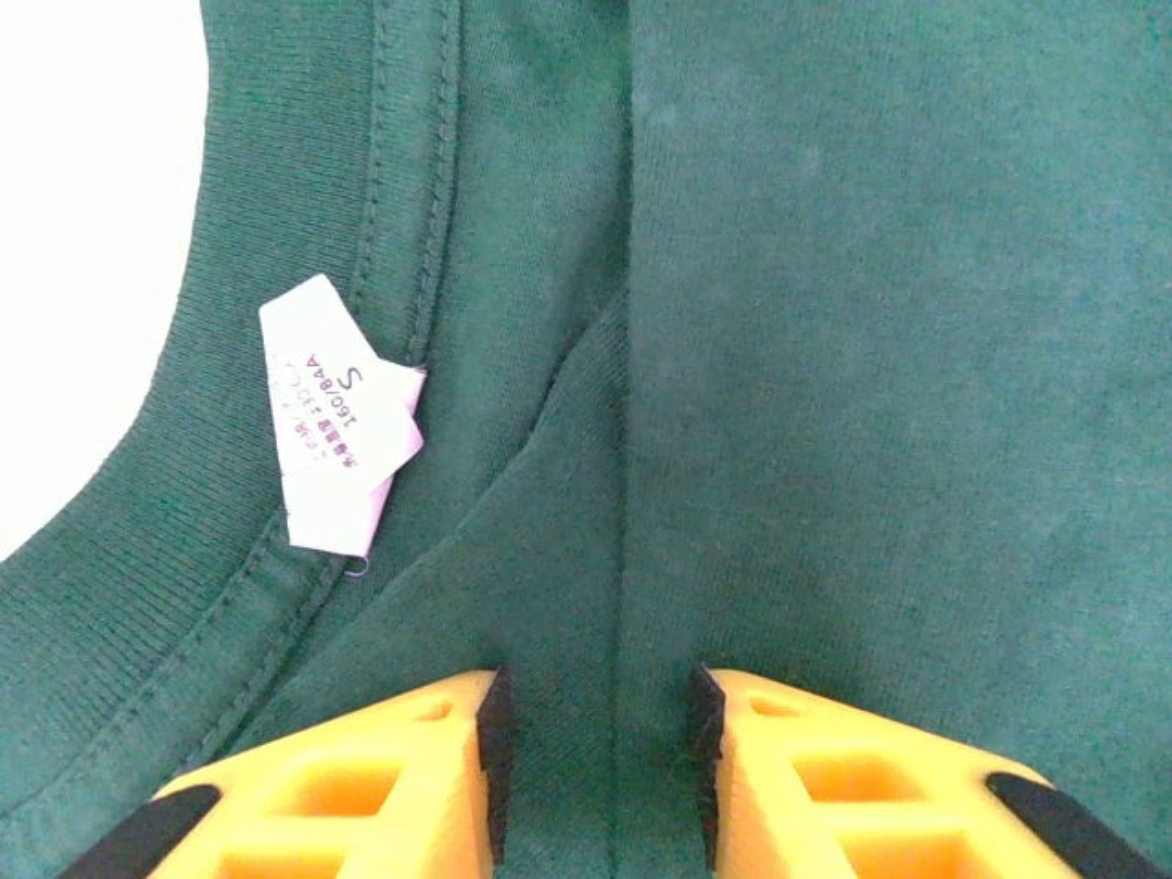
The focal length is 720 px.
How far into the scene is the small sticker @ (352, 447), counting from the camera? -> Approx. 88 mm.
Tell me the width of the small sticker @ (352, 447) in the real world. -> Approx. 17 mm.
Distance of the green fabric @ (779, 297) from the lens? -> Approx. 85 mm.
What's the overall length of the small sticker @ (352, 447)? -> Approx. 32 mm.
